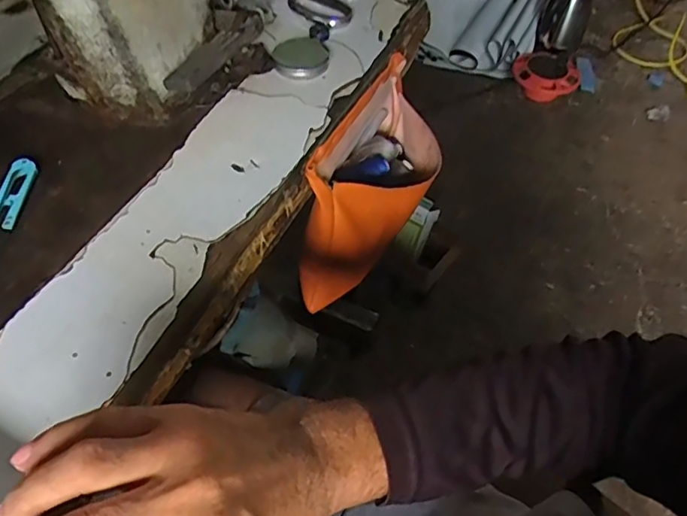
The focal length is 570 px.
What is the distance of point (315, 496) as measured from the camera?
29.3cm

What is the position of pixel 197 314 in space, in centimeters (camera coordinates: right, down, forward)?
(-10.2, 3.9, 40.1)

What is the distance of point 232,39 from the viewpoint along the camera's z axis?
0.51 meters

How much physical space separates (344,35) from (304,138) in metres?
0.16

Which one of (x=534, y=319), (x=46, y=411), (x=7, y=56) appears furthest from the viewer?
(x=534, y=319)

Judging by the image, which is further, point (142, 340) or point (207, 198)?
point (207, 198)

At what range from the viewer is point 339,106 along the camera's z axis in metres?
0.53

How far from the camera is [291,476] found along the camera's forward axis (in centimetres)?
28.7

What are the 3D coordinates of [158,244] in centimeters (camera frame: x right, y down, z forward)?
(-13.6, -1.0, 42.3)

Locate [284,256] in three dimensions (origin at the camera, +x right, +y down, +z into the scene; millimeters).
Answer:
(-111, -2, 1082)

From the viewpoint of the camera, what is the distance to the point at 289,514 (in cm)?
27.8

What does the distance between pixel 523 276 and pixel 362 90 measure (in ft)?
2.94

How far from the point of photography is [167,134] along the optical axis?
0.50m

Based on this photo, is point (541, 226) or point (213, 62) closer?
point (213, 62)

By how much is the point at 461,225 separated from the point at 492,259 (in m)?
0.14

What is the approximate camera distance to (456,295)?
1293 millimetres

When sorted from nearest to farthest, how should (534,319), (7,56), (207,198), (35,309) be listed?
1. (35,309)
2. (207,198)
3. (7,56)
4. (534,319)

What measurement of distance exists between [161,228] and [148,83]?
0.445 feet

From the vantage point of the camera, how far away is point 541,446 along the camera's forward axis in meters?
0.34

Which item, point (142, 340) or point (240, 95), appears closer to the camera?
point (142, 340)

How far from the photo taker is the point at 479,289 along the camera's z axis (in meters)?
1.30

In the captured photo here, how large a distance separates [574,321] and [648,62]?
112.7cm

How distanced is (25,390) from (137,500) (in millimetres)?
159
